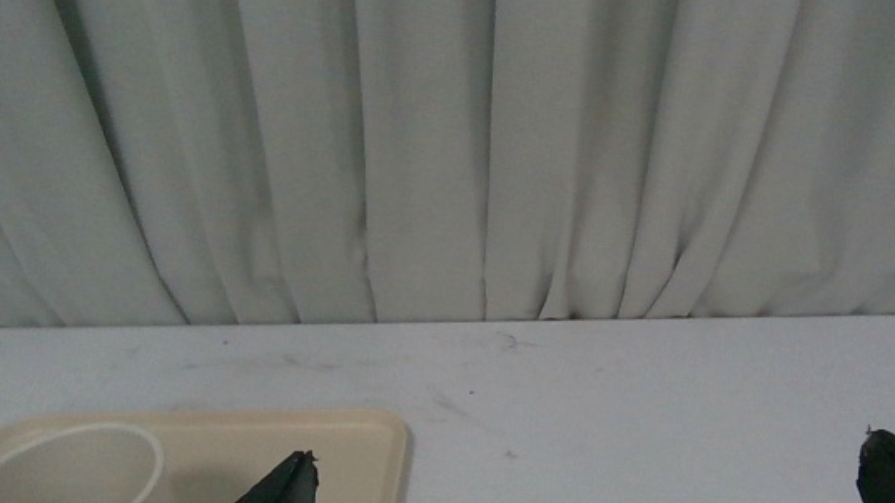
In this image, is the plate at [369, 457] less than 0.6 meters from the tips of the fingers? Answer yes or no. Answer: yes
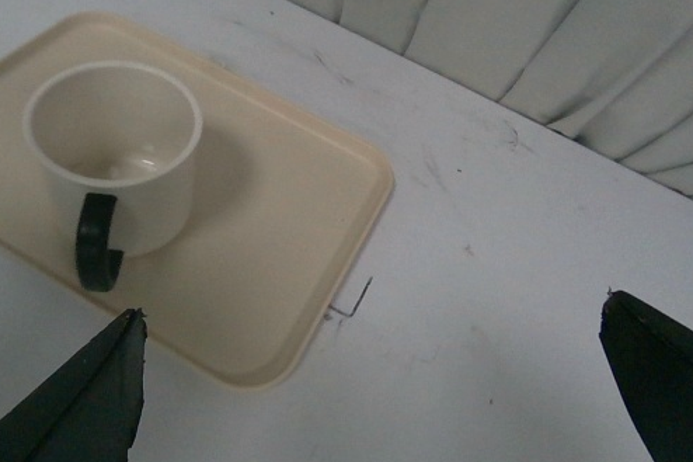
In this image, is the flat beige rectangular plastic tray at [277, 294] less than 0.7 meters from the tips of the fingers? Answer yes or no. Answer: yes
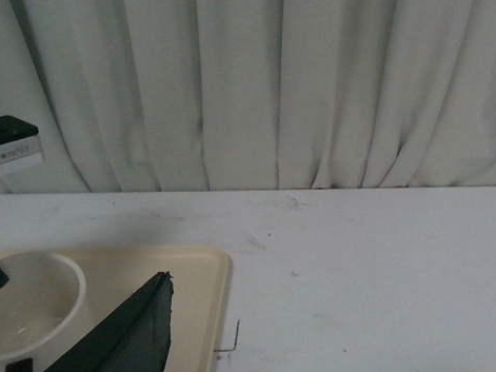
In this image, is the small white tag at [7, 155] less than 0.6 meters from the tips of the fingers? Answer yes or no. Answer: yes
